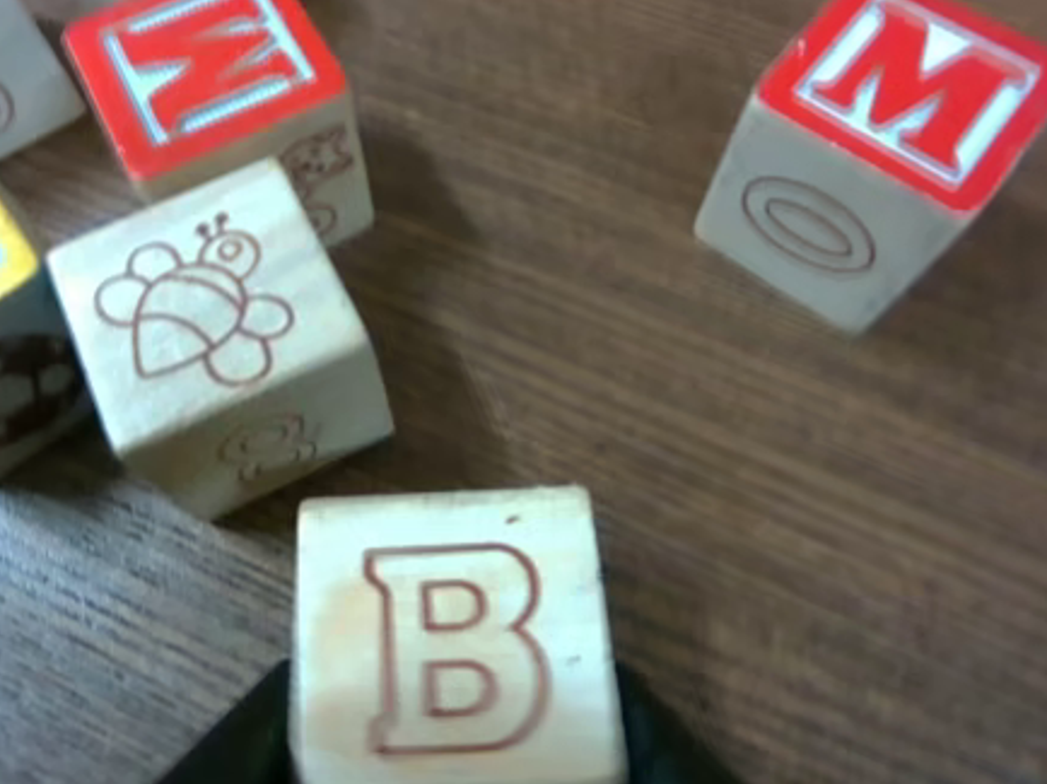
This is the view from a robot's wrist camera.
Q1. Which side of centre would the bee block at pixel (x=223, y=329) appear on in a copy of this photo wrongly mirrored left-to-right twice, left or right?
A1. Left

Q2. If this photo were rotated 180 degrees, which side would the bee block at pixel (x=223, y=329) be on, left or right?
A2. Right

